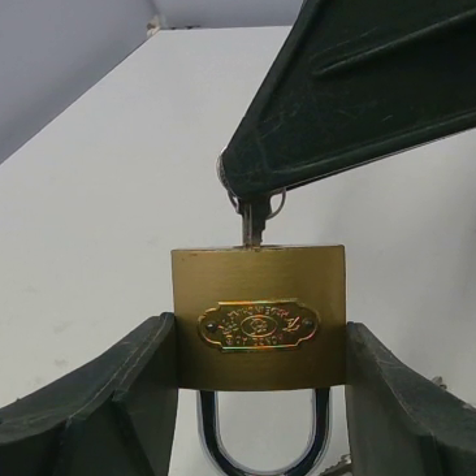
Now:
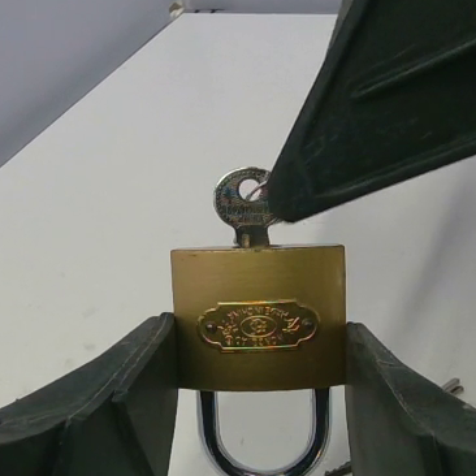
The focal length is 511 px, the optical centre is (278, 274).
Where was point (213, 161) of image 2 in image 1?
[197, 168]
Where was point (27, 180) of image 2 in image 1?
[8, 198]
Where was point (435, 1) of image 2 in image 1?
moved
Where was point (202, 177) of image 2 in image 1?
[185, 184]
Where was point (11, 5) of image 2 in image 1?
out of view
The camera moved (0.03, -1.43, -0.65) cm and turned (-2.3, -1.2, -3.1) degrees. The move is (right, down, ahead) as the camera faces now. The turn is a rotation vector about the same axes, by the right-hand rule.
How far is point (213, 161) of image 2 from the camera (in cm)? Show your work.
Same point in image 1: (197, 168)
Lens distortion: small
Without the rotation = (197, 168) rotated by (2.3, 1.2, 3.1) degrees = (214, 143)
Disparity in y = 143 - 161 = -18 px
Pixels from centre = 143 - 274 = -131 px
Depth = (focal length × move down - pixels from centre × move ahead) / disparity = (511 × (-1.43) - (-131) × (-0.65)) / (-18) = (-730.73 - 85.15) / (-18) = -815.88 / (-18) = 45.3 cm
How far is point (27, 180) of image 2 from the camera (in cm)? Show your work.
Same point in image 1: (8, 198)
Lens distortion: small
Without the rotation = (8, 198) rotated by (2.3, 1.2, 3.1) degrees = (25, 164)
Disparity in y = 164 - 180 = -16 px
Pixels from centre = 164 - 274 = -110 px
Depth = (focal length × move down - pixels from centre × move ahead) / disparity = (511 × (-1.43) - (-110) × (-0.65)) / (-16) = (-730.73 - 71.5) / (-16) = -802.23 / (-16) = 50.1 cm
